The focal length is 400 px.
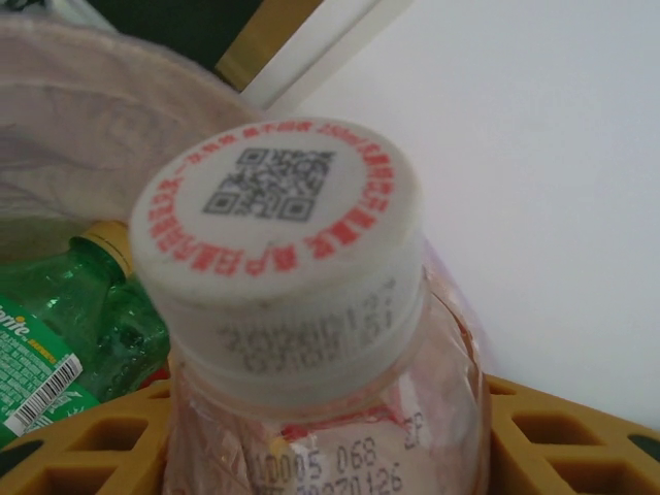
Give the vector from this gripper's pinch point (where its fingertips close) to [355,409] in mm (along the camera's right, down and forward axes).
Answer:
(4, -10, -35)

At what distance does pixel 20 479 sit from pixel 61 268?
0.477 ft

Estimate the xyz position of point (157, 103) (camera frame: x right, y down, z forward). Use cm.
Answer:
(-6.0, -5.1, 14.3)

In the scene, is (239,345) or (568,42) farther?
(568,42)

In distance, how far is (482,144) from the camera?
1.572 ft

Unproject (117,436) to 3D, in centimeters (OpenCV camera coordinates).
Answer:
(-3.8, 3.5, 7.2)

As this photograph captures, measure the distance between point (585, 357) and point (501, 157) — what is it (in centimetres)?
43.8

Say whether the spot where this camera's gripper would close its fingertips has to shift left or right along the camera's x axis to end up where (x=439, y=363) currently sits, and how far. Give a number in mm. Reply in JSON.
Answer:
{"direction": "right", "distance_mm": 18}

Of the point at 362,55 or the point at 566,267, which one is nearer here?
the point at 362,55

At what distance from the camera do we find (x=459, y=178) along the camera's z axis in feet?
1.723

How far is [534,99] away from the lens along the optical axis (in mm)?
422

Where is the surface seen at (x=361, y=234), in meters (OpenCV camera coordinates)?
(0.005, -0.001, 0.054)

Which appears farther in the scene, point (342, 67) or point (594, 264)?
point (594, 264)

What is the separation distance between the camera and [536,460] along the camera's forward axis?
0.187 ft

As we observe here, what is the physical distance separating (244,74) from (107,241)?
0.403 metres

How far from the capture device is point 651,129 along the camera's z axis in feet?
1.323

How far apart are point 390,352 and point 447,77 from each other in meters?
0.446

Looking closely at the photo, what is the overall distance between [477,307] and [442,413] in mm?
681

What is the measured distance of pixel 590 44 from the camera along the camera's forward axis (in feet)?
1.217

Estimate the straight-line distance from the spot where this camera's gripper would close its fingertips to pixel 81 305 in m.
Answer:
0.140

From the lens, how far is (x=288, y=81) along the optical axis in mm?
514

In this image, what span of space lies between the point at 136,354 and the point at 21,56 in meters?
0.156

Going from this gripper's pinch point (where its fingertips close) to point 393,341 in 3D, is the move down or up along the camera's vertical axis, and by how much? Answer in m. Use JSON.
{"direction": "up", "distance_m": 0.020}

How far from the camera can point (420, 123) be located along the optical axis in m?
0.489

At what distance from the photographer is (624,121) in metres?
0.406

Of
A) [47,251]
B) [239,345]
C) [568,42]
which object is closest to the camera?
[239,345]

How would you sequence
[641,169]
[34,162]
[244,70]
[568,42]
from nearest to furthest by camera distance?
[34,162] → [568,42] → [641,169] → [244,70]
